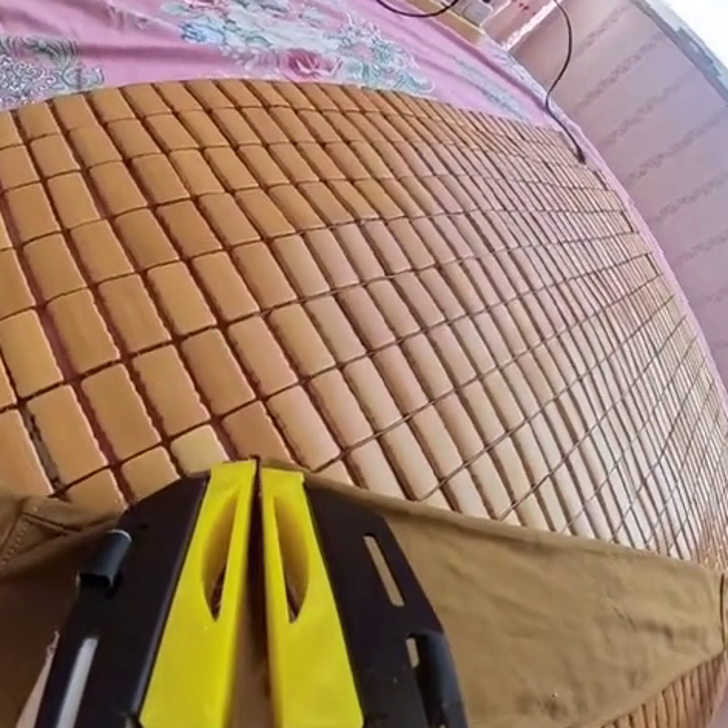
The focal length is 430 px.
Operator: Find which of point (352, 654) and point (76, 327) lies farther from the camera. Reply in plain English.
Robot: Probably point (76, 327).
Operator: Compute the depth of point (141, 398) in camera coordinates. Reply in plain English.
Robot: 166 millimeters.
Operator: Is point (91, 264) less than 75 millimeters from the camera?
Robot: No
Operator: Which has the lower depth value, point (76, 401) or point (559, 201)? Reply in plain English.
Robot: Point (76, 401), I think.
Operator: Checking: how far is point (540, 640) from my camera right now? Reply in plain English.
Robot: Point (540, 640) sits about 224 millimeters away.
Operator: How far would I have to move to get from point (91, 264) to point (141, 398) in a straight line? Reply in plain English.
Robot: I'd say 74 millimeters.
Operator: Can you estimate how far point (559, 201) is from point (76, 401)? Reply in plain English.
Robot: 553 millimeters
